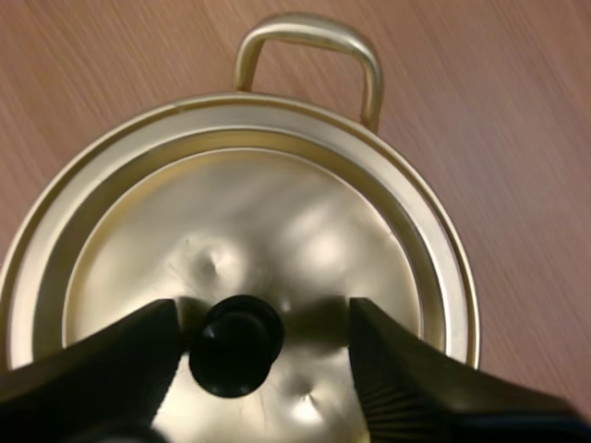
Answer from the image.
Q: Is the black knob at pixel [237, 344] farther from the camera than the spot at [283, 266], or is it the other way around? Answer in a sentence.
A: Of the black knob at pixel [237, 344] and the spot at [283, 266], the camera is farther from the spot at [283, 266].
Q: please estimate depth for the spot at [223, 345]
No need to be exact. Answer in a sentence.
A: The estimated depth of the spot at [223, 345] from the camera is 0.11 m.
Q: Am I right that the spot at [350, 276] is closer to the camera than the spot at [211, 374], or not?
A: Nope
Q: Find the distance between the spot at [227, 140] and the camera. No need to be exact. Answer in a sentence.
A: The distance from the camera to the spot at [227, 140] is 0.13 m.
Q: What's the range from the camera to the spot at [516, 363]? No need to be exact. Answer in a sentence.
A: The spot at [516, 363] has a depth from the camera of 0.20 m.
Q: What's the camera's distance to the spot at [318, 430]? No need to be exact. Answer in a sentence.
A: The camera sees the spot at [318, 430] at a depth of 0.13 m.
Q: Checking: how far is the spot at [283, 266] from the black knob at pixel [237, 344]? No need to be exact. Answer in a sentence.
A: distance from the spot at [283, 266] to the black knob at pixel [237, 344] is roughly 0.04 m
